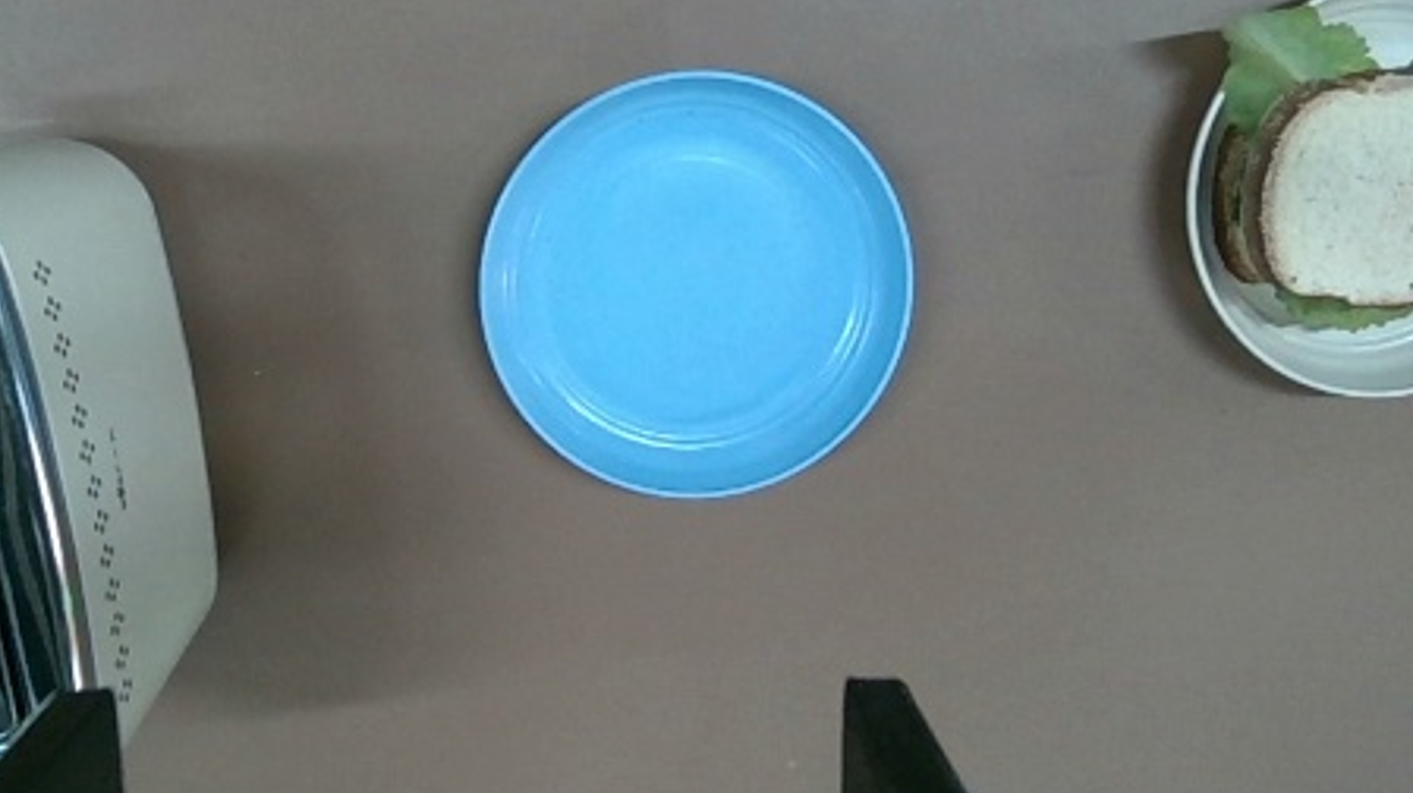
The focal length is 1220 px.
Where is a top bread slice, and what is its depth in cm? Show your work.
Pixel: (1392, 187)
Edge pixels: (1389, 73), (1389, 306)
Span in the image = 306 - 73 = 233 px
True span ~ 10.5 cm
Distance = focal length * true span / span in the image = 1220 * 10.5 / 233 = 55.0 cm
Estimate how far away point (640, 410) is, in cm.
57.8
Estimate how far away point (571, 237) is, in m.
0.56
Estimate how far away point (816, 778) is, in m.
0.62
